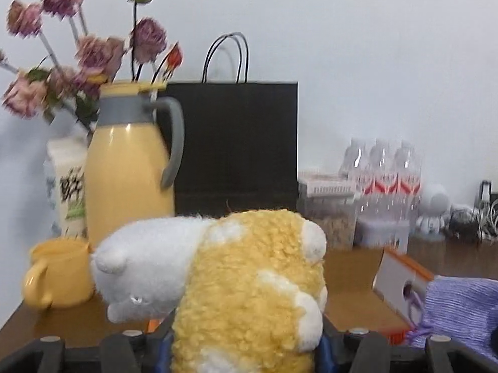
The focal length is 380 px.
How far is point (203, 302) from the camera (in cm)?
11.6
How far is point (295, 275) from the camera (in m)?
0.124
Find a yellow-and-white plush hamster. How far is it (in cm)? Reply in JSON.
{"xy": [247, 323], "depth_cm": 10.8}
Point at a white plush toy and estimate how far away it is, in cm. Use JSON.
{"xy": [141, 265], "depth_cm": 15.6}
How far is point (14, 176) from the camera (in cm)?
71.2
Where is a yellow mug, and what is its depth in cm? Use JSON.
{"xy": [57, 278], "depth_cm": 48.5}
